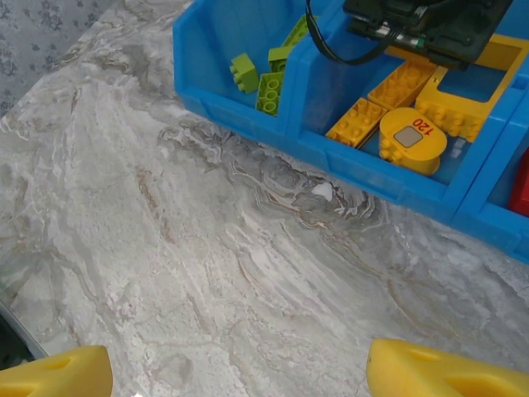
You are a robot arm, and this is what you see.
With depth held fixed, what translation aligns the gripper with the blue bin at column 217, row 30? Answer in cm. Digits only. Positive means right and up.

(-1.8, +9.5)

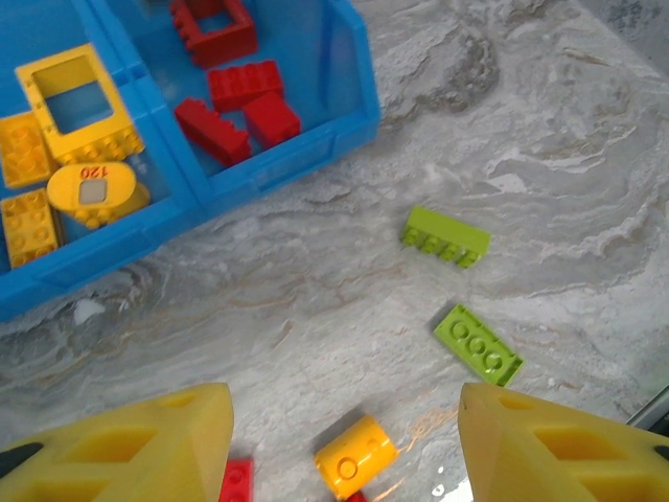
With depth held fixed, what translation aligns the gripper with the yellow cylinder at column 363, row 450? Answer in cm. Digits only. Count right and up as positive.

(+1.2, -15.3)

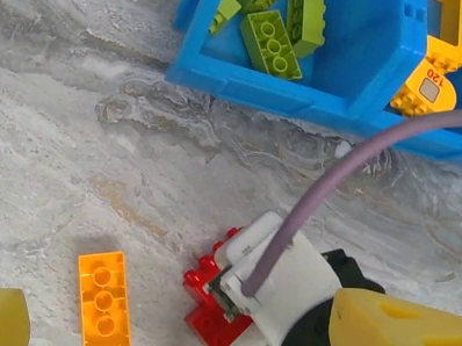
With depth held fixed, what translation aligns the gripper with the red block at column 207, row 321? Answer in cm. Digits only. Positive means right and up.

(+2.1, -18.2)

